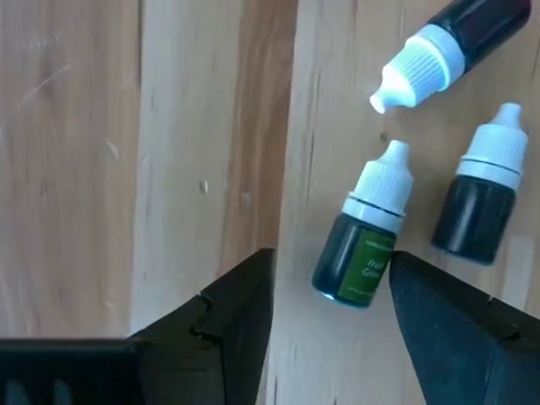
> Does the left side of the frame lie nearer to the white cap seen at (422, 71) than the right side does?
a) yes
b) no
b
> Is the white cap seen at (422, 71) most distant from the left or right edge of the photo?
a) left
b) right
a
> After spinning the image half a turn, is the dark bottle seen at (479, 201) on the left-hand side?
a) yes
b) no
a
